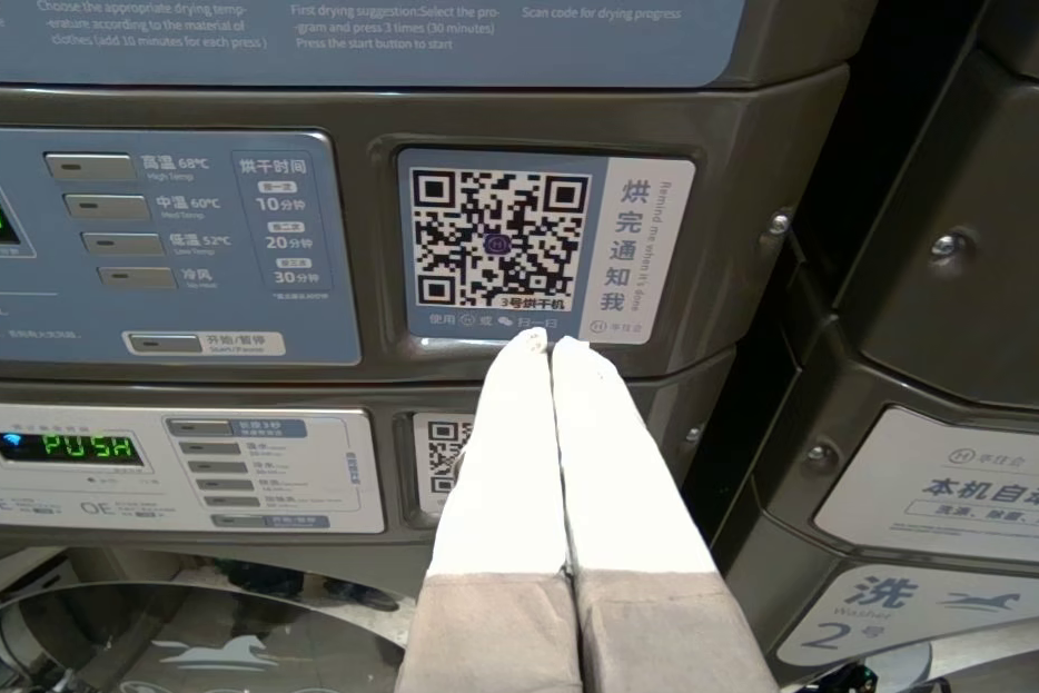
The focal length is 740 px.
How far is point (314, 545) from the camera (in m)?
0.416
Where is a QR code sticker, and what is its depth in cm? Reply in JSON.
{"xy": [498, 220], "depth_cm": 25.6}
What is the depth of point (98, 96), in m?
0.217
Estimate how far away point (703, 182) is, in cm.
24.7
